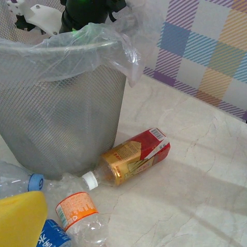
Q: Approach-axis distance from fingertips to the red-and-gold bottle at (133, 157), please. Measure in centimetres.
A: The red-and-gold bottle at (133, 157): 24.7 centimetres.
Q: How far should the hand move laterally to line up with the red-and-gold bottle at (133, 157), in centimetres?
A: Something like 2.3 centimetres to the left.
